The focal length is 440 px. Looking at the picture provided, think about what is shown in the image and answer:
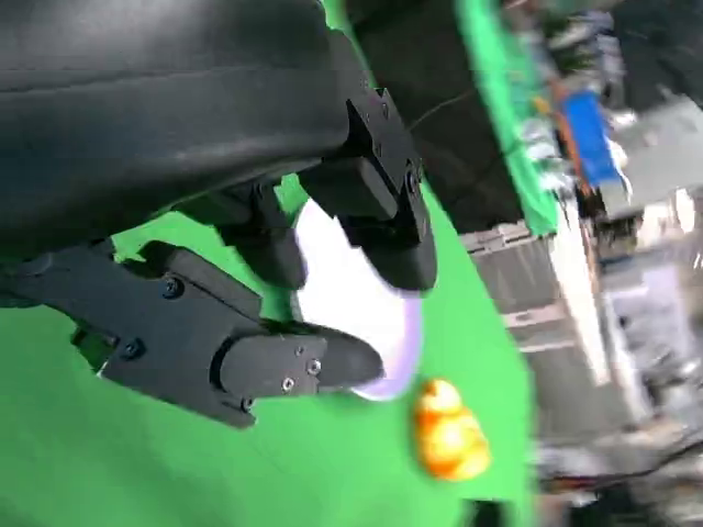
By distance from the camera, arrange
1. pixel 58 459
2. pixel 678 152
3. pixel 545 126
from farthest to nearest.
1. pixel 678 152
2. pixel 545 126
3. pixel 58 459

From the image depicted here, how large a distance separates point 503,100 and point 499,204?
26.9 cm

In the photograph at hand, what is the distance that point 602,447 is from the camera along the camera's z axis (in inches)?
98.46

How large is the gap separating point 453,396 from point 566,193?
1021 millimetres

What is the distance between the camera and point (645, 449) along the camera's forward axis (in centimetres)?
235.6

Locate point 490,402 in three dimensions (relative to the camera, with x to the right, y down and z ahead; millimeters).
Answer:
(200, 208, 650)

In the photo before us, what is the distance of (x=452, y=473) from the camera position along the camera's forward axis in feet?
1.41

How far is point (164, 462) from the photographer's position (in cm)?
23.7

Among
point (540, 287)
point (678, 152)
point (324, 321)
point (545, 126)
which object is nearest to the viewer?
point (324, 321)

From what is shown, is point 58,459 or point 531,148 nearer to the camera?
point 58,459

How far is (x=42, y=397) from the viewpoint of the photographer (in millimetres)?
200

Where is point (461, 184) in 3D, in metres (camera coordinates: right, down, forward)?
(0.274, -0.211, 1.135)

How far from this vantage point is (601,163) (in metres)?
1.09

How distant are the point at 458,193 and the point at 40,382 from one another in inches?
42.08

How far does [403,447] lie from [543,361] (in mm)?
2401

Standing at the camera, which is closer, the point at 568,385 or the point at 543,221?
the point at 543,221

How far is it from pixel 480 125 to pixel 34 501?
104.3cm

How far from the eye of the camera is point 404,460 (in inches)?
16.74

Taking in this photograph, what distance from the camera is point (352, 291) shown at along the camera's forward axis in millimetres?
425

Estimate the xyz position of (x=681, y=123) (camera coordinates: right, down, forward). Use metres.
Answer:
(1.103, -0.485, 1.455)

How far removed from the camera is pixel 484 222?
1.18 meters

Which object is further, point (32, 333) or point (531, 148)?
point (531, 148)

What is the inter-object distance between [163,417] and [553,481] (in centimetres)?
289.8
